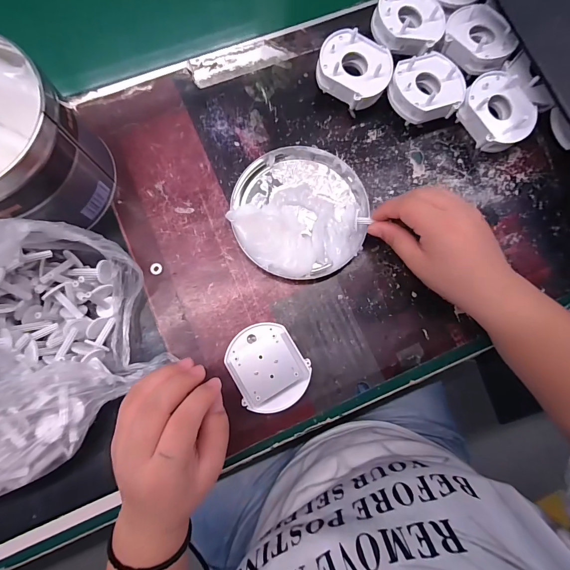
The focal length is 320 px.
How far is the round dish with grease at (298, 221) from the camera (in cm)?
30.4
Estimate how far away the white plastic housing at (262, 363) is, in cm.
27.2
